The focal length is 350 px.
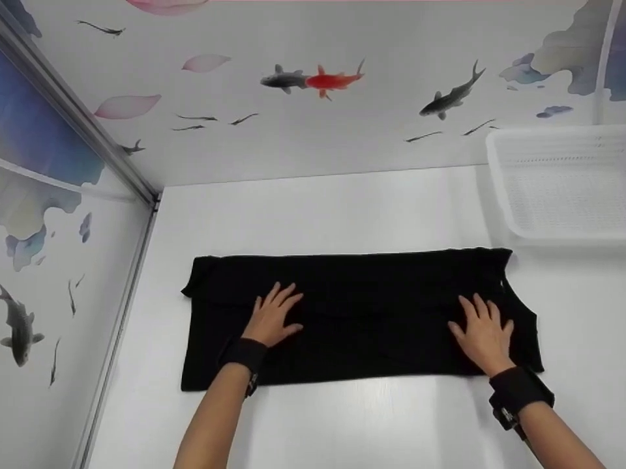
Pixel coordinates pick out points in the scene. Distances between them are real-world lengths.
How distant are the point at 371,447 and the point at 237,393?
25.3cm

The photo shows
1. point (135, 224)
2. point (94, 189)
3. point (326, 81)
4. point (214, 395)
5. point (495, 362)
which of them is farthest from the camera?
point (135, 224)

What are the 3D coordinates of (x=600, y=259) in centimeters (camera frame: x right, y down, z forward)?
(56.4, 4.9, 66.7)

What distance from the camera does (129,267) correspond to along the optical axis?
84.0 cm

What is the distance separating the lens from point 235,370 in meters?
0.51

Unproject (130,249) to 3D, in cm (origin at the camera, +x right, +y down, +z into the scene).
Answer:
(-44.5, 3.6, 85.4)

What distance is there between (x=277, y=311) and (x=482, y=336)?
0.34 meters

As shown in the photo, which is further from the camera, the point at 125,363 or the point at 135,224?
the point at 135,224

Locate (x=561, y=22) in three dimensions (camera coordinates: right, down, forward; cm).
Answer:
(40.0, -34.2, 54.8)

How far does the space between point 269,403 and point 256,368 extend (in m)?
0.13

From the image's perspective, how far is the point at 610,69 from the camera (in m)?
0.61

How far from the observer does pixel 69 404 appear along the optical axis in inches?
26.00

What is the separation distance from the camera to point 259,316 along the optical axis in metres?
0.63

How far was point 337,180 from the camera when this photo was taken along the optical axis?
872 mm

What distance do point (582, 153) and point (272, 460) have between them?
0.87m

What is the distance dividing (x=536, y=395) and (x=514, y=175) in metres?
0.47

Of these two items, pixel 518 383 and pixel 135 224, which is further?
pixel 135 224

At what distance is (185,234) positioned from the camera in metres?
0.82

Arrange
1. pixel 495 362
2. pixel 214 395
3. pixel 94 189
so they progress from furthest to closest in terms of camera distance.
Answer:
1. pixel 94 189
2. pixel 495 362
3. pixel 214 395

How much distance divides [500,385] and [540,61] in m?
0.55

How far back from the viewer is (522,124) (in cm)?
71.3

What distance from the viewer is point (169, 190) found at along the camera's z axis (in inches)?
35.55

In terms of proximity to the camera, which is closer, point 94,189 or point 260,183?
point 94,189
